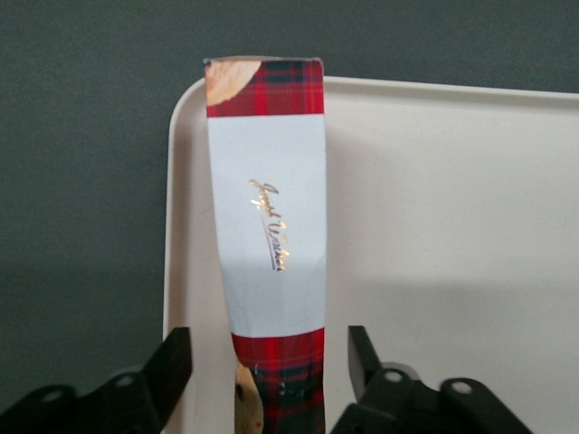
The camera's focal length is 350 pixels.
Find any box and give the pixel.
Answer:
[268, 227]
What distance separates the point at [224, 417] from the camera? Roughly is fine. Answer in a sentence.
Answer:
I'd say 8 in.
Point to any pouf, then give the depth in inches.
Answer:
No pouf in view, so I can't say.
